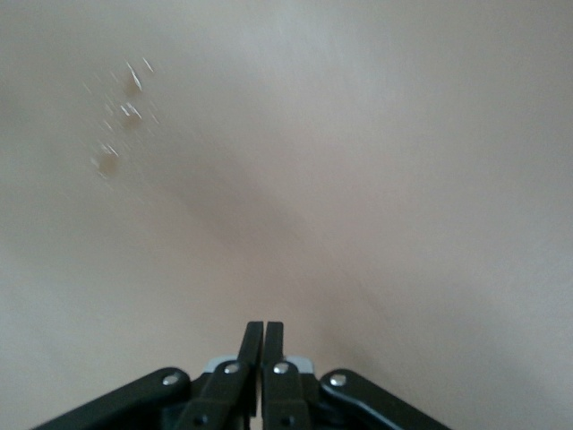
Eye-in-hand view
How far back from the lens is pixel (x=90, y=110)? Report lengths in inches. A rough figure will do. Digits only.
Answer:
13
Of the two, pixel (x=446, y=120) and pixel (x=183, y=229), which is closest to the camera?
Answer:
pixel (x=446, y=120)
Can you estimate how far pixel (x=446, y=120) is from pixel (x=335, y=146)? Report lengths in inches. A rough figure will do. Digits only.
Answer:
3
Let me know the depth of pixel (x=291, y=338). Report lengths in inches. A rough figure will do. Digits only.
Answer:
11
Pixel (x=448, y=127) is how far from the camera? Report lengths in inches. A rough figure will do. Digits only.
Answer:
10
